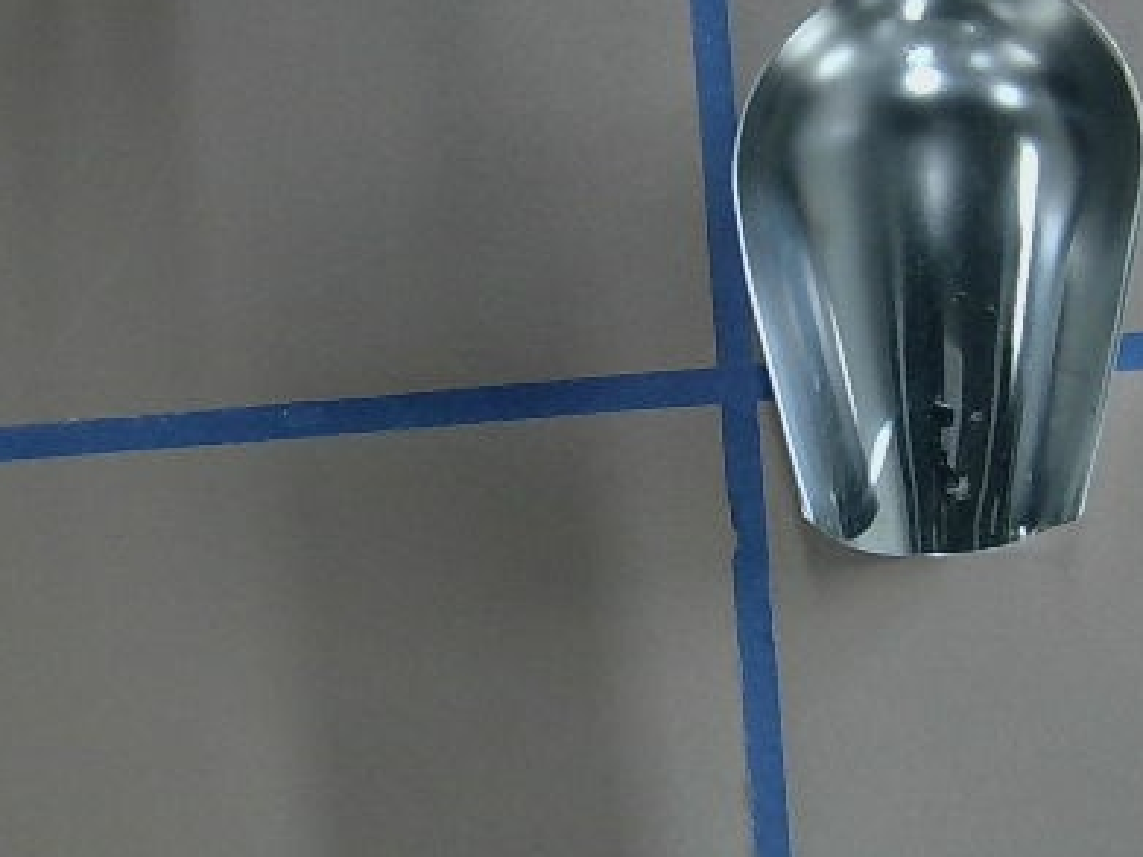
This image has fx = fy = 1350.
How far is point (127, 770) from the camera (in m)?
0.379
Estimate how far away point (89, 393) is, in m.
0.383
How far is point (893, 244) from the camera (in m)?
0.328
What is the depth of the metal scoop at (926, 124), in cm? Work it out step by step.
Actual span ≈ 9.3 cm
Edges: (741, 124), (1141, 124)
Apparent span = 1141 - 741 = 400 px
Distance from the camera = focal length × actual span / apparent span = 1350 × 9.3 / 400 = 31.4 cm
